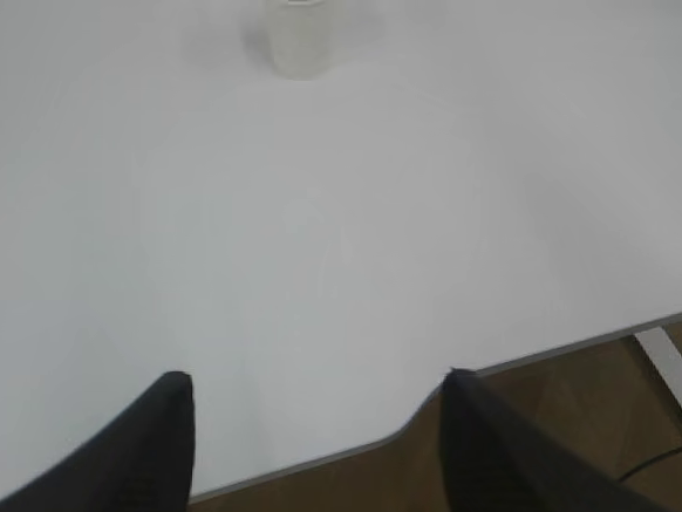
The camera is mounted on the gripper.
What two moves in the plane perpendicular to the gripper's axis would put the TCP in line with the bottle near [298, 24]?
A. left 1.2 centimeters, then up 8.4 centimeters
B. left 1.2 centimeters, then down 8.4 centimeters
A.

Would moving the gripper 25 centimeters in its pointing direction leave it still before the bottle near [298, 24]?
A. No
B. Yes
B.

